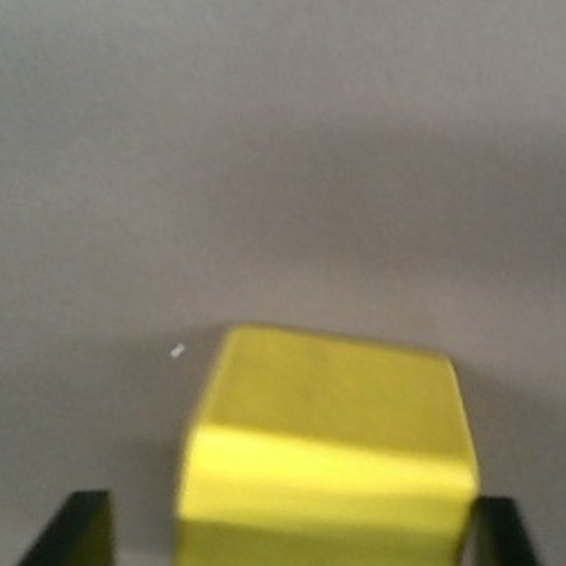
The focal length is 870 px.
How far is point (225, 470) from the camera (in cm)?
14.9
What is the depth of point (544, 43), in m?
0.177
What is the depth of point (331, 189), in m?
0.185
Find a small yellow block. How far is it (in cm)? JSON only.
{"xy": [329, 470], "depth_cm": 14.9}
